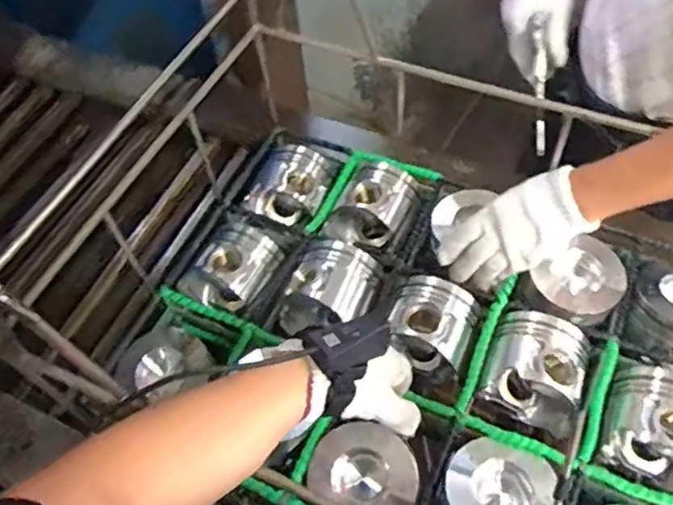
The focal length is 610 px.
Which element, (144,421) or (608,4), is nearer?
(144,421)

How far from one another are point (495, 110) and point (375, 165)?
1.653 feet

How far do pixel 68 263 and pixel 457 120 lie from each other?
80.0 cm

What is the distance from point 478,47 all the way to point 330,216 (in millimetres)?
679

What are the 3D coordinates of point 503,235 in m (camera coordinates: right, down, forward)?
(0.193, -0.020, 0.700)

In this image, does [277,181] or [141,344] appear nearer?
[141,344]

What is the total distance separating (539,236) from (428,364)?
202mm

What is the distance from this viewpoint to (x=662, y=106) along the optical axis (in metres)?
0.688

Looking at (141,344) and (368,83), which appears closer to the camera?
(141,344)

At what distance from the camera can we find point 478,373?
67.6 cm

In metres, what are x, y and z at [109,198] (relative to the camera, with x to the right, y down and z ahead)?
(-0.386, -0.091, 1.032)

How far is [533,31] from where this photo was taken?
0.744 m

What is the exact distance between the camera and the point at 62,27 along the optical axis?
1.102 metres

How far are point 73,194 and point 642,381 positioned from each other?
895mm

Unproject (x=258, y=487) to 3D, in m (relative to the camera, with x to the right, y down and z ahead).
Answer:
(-0.080, 0.241, 0.622)

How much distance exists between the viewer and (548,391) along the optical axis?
679mm

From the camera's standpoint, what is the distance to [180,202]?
1.022 metres

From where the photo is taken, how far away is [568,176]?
67.0 cm

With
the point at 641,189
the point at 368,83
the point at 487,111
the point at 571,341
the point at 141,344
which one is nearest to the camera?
the point at 641,189

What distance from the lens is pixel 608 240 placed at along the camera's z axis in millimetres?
767

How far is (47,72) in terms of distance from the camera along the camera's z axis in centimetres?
111.6

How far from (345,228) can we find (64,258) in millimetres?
491

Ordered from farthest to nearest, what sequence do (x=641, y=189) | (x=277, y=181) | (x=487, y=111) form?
1. (x=487, y=111)
2. (x=277, y=181)
3. (x=641, y=189)
